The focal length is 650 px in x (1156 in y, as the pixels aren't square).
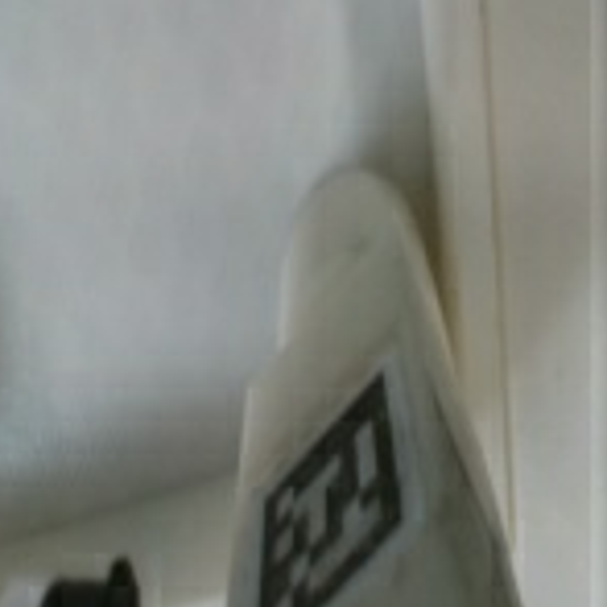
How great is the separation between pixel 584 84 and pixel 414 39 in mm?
37

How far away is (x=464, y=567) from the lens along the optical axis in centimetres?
6.9

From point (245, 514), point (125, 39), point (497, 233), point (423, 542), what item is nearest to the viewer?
point (423, 542)

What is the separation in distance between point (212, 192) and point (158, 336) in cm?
2.3

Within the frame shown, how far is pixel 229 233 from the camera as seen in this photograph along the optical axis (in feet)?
0.47

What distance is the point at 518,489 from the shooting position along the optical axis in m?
0.12

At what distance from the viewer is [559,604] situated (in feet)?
0.43

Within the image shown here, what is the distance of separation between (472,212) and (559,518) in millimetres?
42

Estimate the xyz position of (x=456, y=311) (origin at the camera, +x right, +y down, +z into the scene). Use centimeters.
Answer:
(2.8, 0.1, 11.9)

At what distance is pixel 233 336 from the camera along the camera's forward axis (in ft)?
0.49

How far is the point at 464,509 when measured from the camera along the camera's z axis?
0.244 ft

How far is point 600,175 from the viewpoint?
11.0cm

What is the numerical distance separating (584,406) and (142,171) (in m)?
0.09

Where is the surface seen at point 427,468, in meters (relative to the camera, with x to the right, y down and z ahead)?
(0.015, 0.011, 0.078)

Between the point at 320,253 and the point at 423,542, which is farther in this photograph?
the point at 320,253

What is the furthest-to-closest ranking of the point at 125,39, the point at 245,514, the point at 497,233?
the point at 125,39 > the point at 497,233 > the point at 245,514

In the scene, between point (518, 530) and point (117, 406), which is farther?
point (117, 406)

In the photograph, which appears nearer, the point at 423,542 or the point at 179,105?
the point at 423,542

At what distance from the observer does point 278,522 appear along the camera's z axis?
0.09 m

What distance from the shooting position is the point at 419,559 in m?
0.07

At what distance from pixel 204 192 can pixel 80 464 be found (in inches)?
1.88

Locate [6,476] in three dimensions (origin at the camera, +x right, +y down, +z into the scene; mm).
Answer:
(-67, 22, 157)
